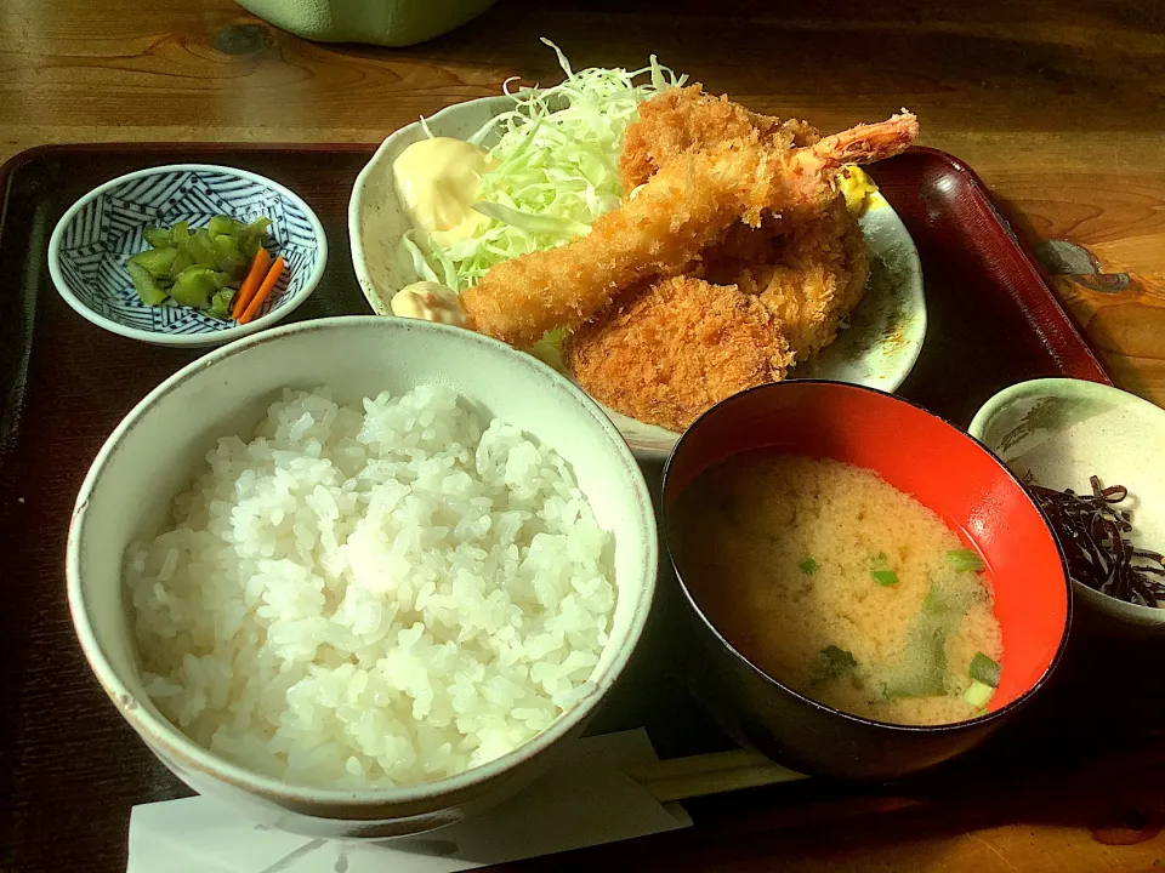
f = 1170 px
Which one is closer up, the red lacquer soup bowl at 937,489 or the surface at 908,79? the red lacquer soup bowl at 937,489
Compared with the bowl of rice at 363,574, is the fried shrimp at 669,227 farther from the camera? yes
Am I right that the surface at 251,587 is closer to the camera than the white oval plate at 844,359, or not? yes
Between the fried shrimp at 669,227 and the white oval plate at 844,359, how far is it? approximately 7.6 cm
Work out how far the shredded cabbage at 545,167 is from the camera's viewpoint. approximately 43.0 cm
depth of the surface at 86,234 approximately 39.1 cm
